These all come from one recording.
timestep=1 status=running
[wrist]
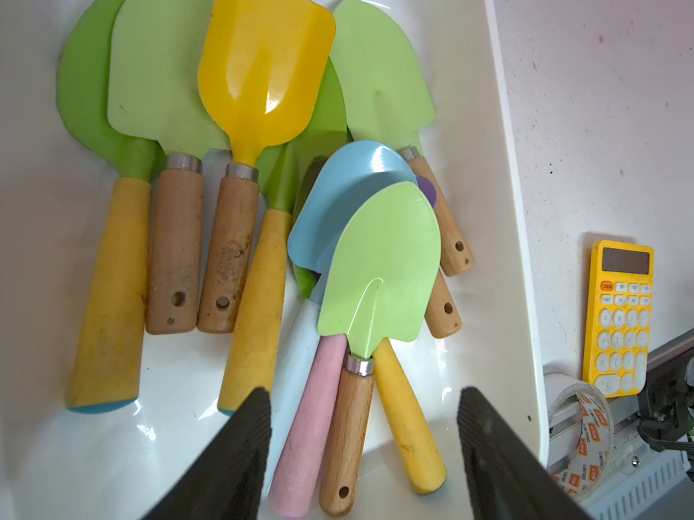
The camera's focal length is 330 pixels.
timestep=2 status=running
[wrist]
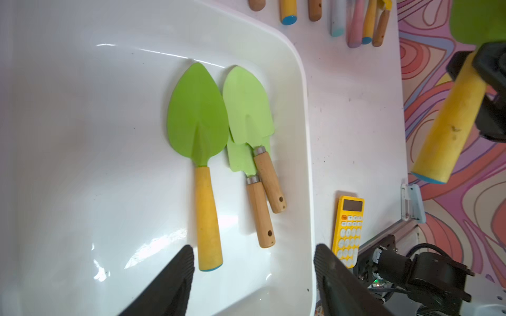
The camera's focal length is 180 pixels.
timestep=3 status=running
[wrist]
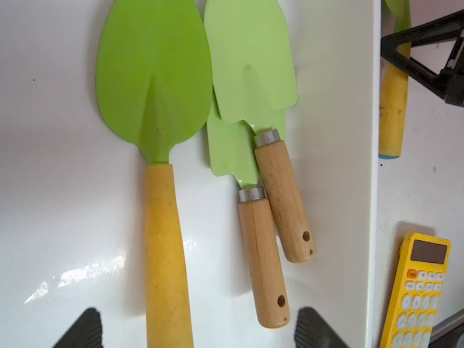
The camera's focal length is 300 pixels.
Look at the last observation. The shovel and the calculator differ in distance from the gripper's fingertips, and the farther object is the calculator.
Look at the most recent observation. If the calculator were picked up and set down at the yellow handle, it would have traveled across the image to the left.
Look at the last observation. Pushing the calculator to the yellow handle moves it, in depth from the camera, closer
